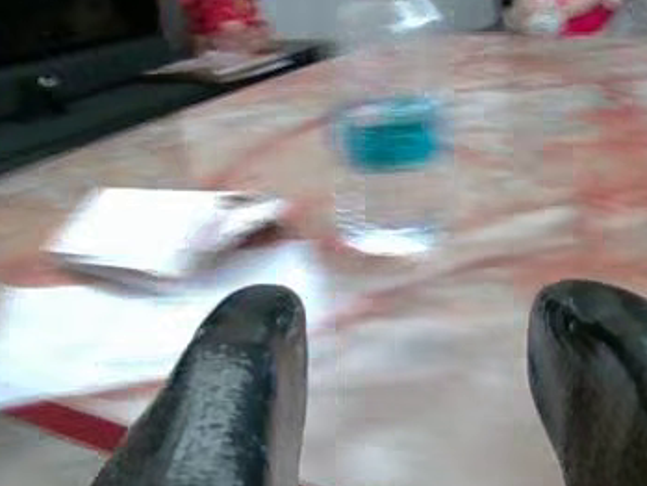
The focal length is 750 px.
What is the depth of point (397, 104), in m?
0.335
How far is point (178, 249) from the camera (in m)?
0.345
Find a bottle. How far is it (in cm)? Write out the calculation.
Pixel: (392, 136)
Edges: (342, 95), (439, 91)
Apparent span = √((439 − 342)² + (95 − 91)²) = 97 px
Actual span ≈ 4.6 cm
Depth = focal length × actual span / apparent span = 750 × 4.6 / 97 = 35.6 cm
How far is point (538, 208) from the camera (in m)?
0.399
